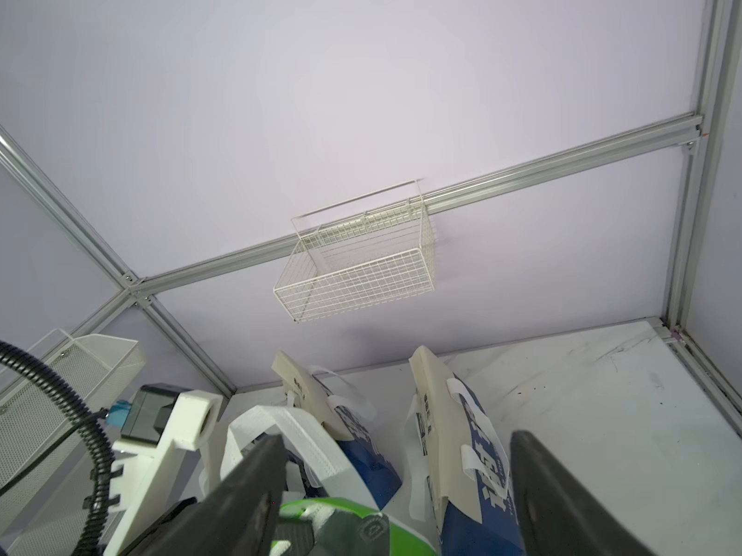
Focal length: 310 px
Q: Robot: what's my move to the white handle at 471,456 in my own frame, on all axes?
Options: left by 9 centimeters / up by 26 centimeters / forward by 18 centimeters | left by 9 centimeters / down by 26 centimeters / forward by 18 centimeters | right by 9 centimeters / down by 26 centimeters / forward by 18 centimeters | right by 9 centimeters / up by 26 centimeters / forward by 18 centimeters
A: right by 9 centimeters / down by 26 centimeters / forward by 18 centimeters
